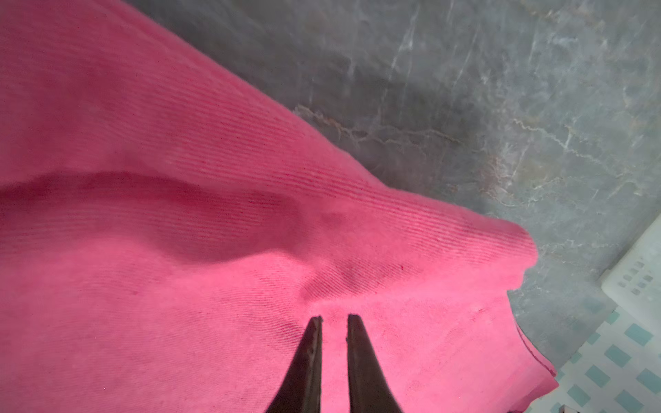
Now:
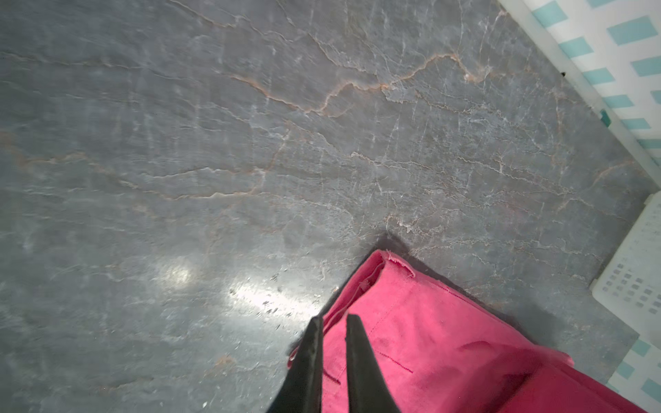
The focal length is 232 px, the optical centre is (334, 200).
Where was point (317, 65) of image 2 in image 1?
out of view
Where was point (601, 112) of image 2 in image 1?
out of view
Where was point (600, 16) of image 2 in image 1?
out of view
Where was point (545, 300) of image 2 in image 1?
[555, 301]
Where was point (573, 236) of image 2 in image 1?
[607, 227]
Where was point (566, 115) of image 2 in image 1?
out of view
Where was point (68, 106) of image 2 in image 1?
out of view
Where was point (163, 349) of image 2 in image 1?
out of view
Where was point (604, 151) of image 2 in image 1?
out of view
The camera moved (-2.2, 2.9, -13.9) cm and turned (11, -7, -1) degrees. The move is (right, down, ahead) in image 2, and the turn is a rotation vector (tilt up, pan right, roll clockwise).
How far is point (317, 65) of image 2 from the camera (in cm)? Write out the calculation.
Match in image 1: out of view, so can't triangulate
Depth by eye ≈ 20.6 cm
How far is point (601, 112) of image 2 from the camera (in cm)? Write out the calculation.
Match in image 1: out of view, so can't triangulate
Depth by eye ≈ 31.3 cm
